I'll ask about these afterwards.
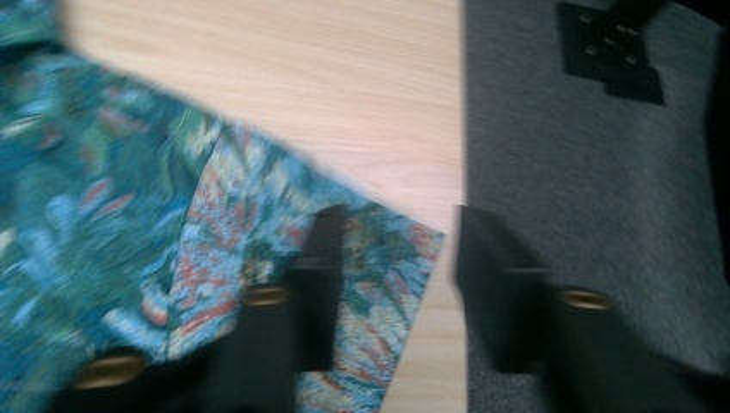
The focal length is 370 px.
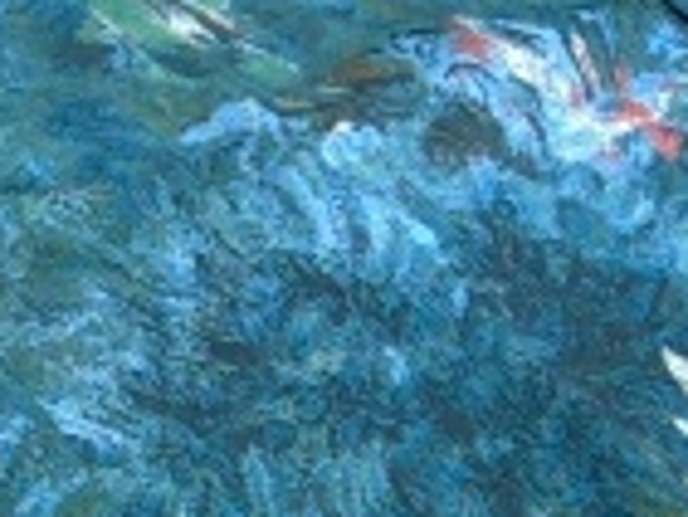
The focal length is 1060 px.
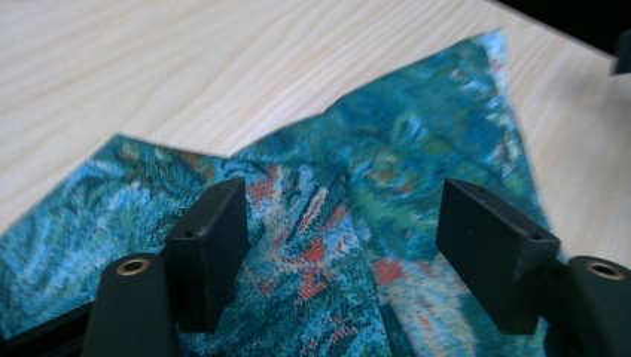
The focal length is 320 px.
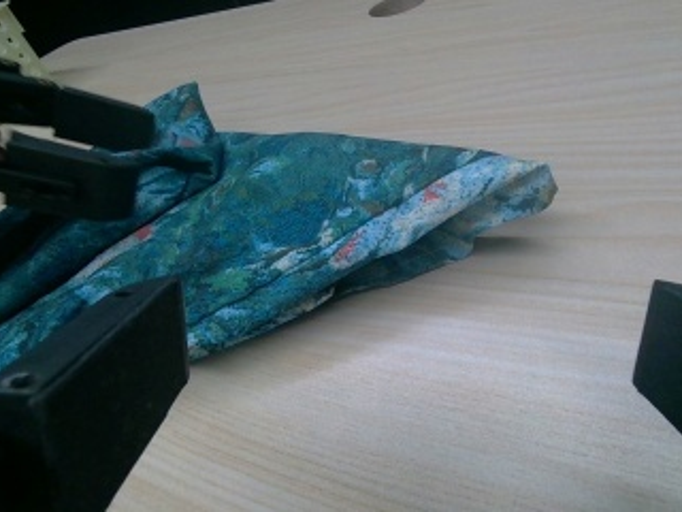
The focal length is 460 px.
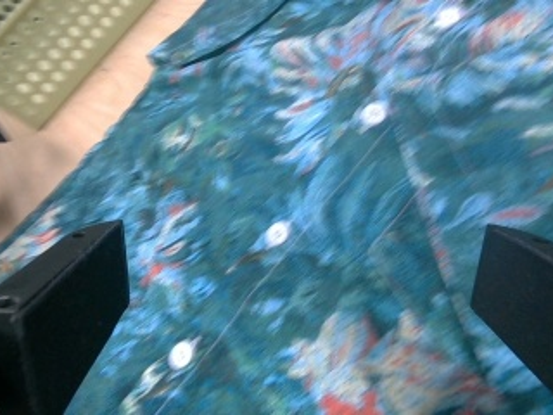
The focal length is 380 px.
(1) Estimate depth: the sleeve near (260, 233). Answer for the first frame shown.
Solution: 0.165 metres
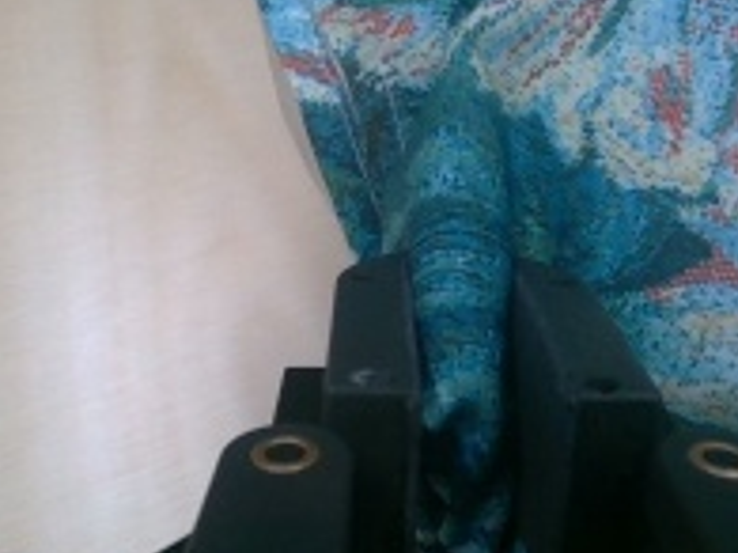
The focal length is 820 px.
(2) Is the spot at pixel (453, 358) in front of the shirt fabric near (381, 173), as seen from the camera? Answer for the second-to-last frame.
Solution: yep
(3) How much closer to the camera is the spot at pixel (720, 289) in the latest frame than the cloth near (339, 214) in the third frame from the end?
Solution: 0.054 metres
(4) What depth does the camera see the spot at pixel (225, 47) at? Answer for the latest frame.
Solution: 0.156 metres
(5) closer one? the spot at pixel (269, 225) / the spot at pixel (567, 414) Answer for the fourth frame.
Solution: the spot at pixel (567, 414)
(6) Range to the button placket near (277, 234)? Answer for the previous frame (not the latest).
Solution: 0.187 metres
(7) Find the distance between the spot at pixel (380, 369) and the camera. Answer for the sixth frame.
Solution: 0.077 metres
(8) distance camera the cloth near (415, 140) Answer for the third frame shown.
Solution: 0.137 metres
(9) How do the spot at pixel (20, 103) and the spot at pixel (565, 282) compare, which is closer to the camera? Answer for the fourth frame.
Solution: the spot at pixel (565, 282)
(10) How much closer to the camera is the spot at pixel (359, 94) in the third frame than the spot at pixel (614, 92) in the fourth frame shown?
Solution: 0.043 metres
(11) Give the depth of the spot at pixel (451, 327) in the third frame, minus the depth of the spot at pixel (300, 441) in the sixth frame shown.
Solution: 0.032 metres
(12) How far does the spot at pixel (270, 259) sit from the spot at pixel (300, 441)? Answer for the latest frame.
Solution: 0.073 metres
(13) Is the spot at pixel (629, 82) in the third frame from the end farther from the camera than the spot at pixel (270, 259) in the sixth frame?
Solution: yep
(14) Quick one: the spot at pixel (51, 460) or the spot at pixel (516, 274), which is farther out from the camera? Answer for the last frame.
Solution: the spot at pixel (51, 460)
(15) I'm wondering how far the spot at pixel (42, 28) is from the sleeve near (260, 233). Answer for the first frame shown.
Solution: 0.146 metres
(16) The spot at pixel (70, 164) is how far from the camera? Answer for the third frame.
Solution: 0.149 metres
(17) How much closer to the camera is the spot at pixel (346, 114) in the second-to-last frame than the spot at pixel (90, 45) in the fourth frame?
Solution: 0.411 metres
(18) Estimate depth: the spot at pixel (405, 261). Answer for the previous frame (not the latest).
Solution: 0.153 metres
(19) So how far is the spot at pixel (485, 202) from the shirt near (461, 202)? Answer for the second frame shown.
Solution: 0.005 metres
